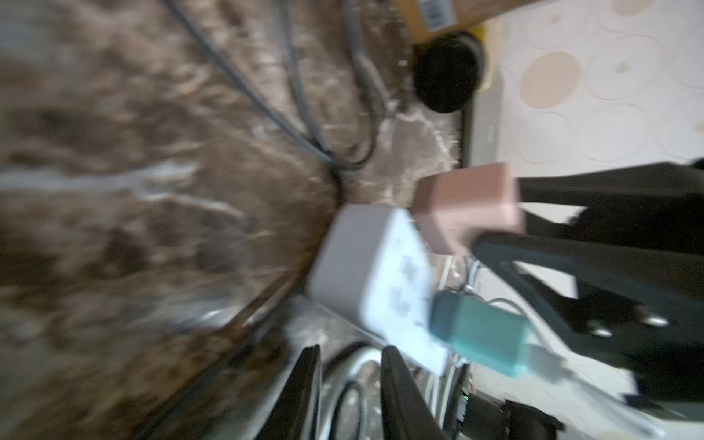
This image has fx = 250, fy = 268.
Prompt: Give me the depth of the spot at (511, 101).
(A) 37.9 cm
(B) 24.5 cm
(C) 15.8 cm
(D) 58.7 cm
Response: (D)

Prompt: Estimate how far from the lens the spot at (316, 66) is.
(A) 9.4 cm
(B) 23.4 cm
(C) 14.8 cm
Response: (A)

Prompt: Please report the distance between the lens and the spot at (609, 190).
(A) 17.8 cm
(B) 7.3 cm
(C) 11.4 cm
Response: (C)

Prompt: So how far away from us is the spot at (194, 171) in this picture?
(A) 3.7 cm
(B) 10.6 cm
(C) 6.3 cm
(D) 17.9 cm
Response: (C)

Prompt: Find the depth of the spot at (204, 172).
(A) 6.5 cm
(B) 3.9 cm
(C) 10.9 cm
Response: (A)

